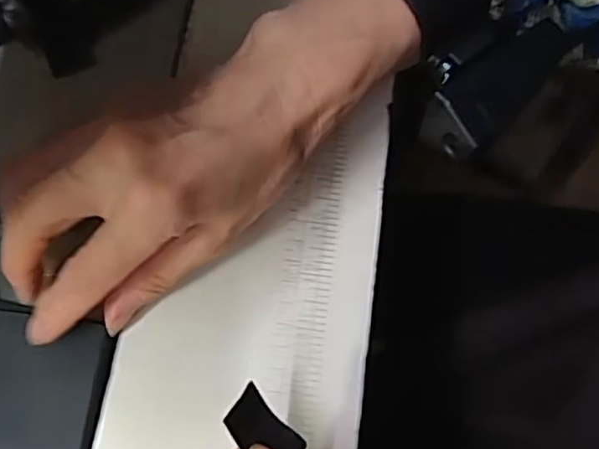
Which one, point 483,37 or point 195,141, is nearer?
point 195,141

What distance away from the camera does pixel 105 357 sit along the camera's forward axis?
0.27 m

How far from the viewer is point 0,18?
0.33 meters

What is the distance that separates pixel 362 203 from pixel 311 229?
0.03 meters

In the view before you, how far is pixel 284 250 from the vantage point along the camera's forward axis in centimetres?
29.2

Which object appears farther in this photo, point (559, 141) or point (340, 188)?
point (559, 141)

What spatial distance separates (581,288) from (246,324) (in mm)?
278

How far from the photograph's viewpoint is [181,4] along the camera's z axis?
13.42 inches

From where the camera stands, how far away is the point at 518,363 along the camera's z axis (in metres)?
0.47

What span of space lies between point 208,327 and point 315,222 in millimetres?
70

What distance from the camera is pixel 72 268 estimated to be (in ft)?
0.77

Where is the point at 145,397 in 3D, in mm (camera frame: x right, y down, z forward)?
(-66, 74, 261)

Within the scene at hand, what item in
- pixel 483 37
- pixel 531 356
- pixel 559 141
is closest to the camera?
pixel 483 37

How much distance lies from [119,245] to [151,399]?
0.08 meters

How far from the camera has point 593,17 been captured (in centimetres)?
29.4

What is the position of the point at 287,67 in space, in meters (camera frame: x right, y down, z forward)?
(-0.006, -0.060, 0.254)

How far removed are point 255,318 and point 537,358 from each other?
0.28m

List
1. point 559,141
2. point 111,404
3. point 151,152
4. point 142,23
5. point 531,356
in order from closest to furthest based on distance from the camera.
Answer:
point 151,152
point 111,404
point 142,23
point 531,356
point 559,141

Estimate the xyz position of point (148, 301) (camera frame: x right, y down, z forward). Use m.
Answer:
(-0.065, 0.034, 0.264)

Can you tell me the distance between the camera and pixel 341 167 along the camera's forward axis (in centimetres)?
30.9

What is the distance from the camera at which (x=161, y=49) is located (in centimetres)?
33.1

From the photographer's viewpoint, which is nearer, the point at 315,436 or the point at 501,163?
the point at 315,436

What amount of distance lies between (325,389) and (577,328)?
25.4 centimetres
